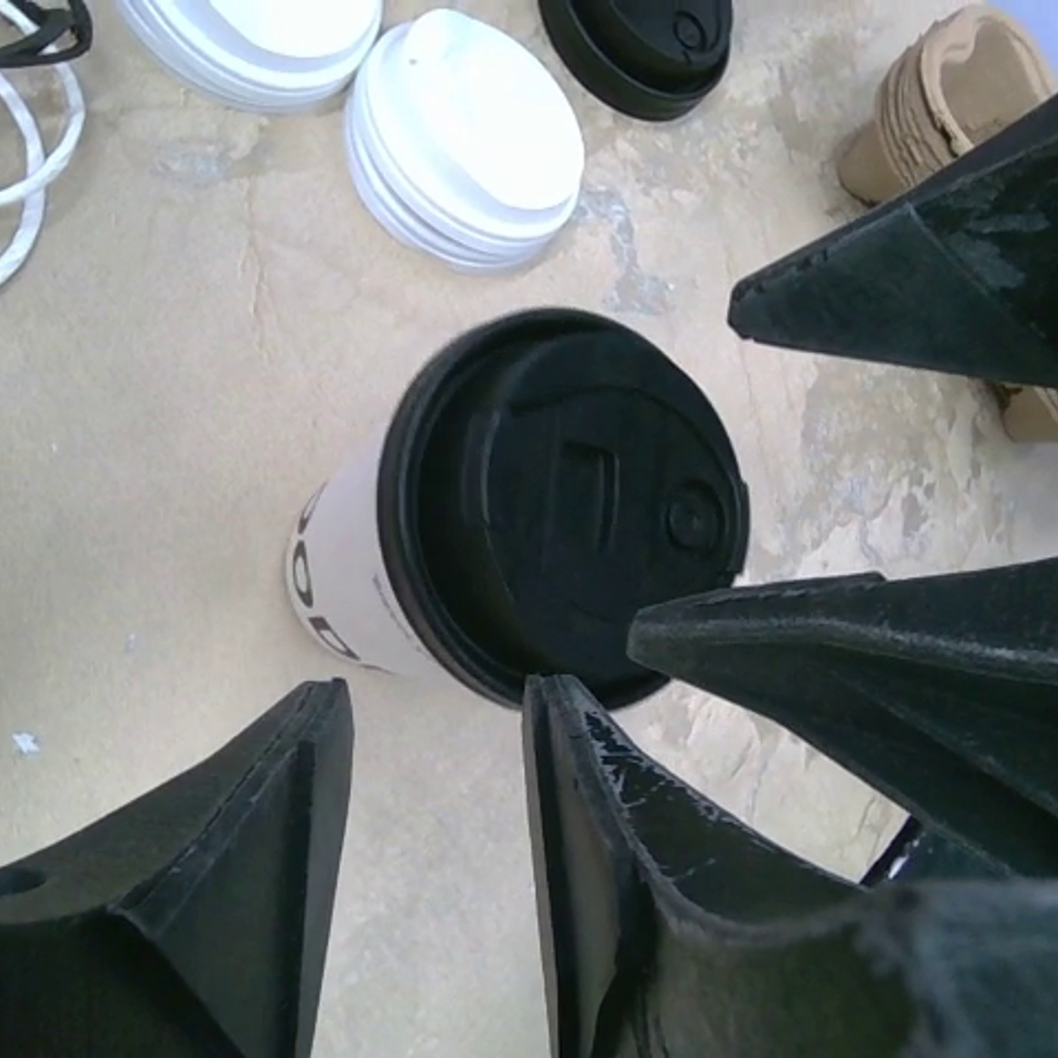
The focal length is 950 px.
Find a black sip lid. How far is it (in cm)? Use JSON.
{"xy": [563, 497], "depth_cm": 18.5}
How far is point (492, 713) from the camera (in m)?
0.32
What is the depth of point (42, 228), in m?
0.28
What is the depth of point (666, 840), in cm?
8.3
